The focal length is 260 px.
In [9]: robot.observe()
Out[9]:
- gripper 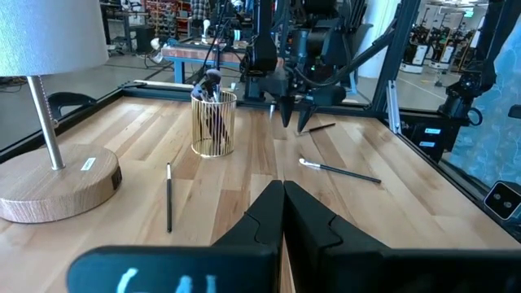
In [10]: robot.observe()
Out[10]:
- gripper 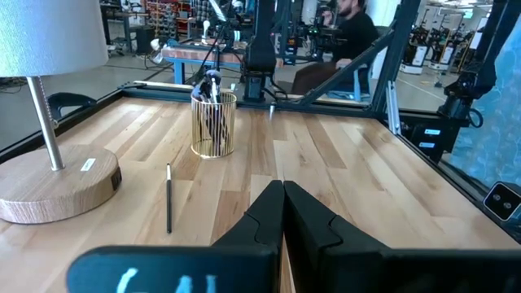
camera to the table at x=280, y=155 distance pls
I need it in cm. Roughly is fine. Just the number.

51

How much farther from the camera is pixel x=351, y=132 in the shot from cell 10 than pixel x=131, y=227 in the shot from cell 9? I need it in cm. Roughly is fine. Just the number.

34

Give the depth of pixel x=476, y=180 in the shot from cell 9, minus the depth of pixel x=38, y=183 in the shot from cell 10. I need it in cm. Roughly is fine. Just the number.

233

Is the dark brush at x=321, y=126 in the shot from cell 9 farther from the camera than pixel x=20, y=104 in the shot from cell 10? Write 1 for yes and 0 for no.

0

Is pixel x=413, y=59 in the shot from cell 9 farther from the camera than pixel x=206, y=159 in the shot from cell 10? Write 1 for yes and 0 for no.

1

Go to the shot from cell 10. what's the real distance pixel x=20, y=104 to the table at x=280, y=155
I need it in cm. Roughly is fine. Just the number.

332

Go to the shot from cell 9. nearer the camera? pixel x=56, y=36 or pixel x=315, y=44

pixel x=56, y=36

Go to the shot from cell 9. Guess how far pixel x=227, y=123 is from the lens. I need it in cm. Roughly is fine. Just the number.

46

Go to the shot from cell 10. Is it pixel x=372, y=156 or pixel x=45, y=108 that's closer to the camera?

pixel x=45, y=108

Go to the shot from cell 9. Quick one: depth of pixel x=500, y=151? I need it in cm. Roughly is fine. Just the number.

242

